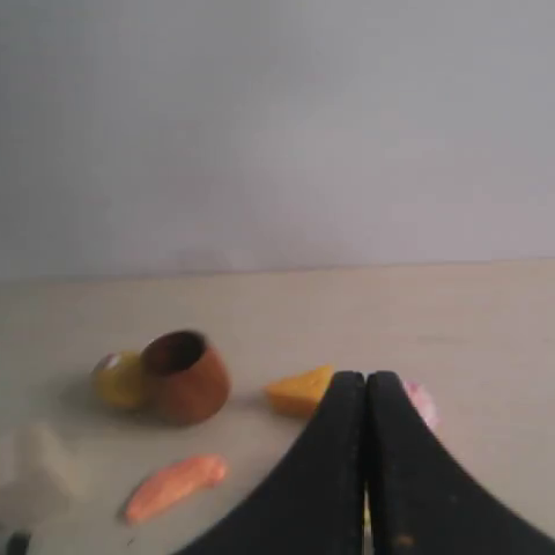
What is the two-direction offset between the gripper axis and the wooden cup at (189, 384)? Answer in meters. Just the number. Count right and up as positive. -0.154, -0.220
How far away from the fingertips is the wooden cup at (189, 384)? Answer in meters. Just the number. 0.441
